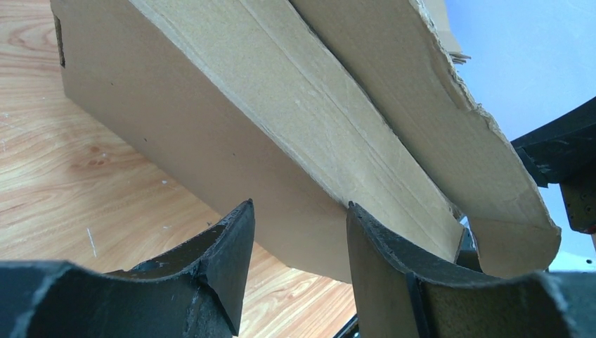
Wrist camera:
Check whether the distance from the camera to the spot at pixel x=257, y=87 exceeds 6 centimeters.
Yes.
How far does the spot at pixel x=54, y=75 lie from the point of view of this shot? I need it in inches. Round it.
That's 9 inches.
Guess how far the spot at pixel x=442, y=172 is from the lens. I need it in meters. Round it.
Approximately 0.19 meters.
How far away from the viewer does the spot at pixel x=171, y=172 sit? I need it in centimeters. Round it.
Depth: 26 centimeters.
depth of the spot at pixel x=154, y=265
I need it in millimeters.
Maybe 72 millimeters.
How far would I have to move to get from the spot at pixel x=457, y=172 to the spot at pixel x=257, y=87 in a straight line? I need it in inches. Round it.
About 5 inches.
